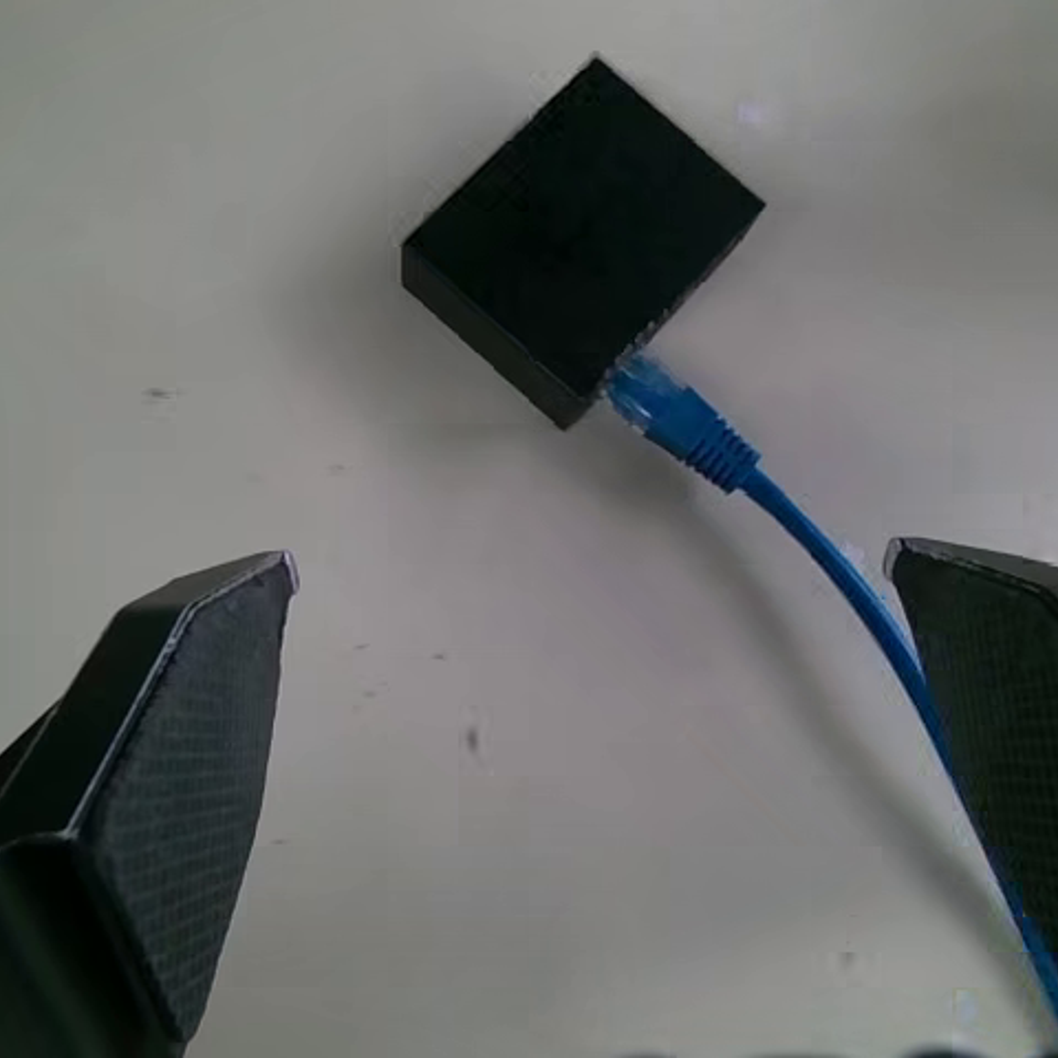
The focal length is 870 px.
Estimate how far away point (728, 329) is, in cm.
18.5
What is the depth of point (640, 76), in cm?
19.2
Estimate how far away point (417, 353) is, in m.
0.176
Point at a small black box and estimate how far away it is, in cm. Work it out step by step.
Pixel: (580, 236)
Edges: (474, 349), (675, 127)
Apparent size = √((675 - 474)² + (349 - 127)²) = 299 px
Physical size ≈ 5.8 cm
Depth = focal length · physical size / apparent size = 870 · 5.8 / 299 = 16.9 cm
